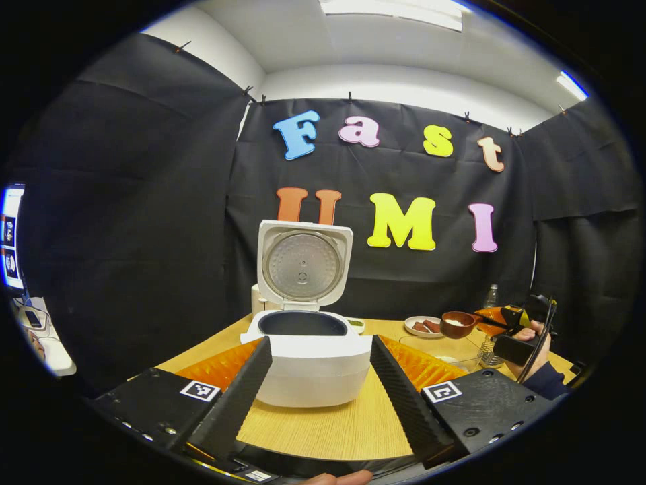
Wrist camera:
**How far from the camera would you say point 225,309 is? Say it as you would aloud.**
Thirty-nine inches

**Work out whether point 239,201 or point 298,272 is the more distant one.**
Point 239,201

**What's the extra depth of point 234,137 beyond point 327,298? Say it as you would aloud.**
Seventeen inches

